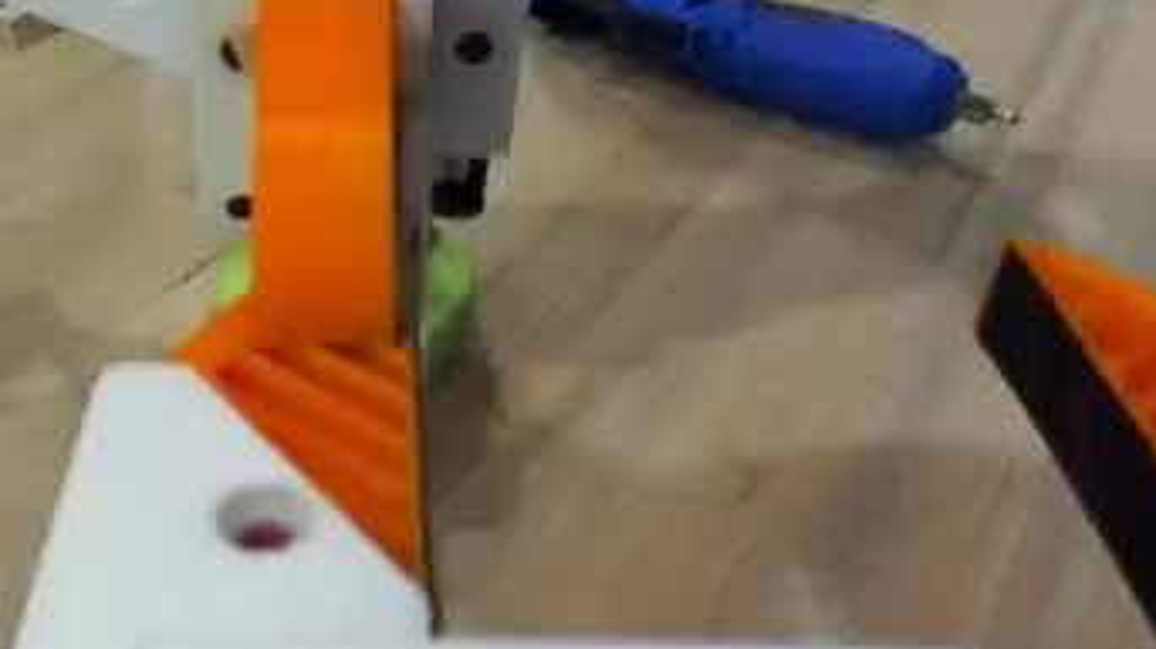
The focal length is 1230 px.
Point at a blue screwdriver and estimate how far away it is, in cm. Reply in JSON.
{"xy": [819, 65], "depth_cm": 51.0}
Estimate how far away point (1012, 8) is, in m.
0.62
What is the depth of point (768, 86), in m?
0.53
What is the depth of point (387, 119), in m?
0.16
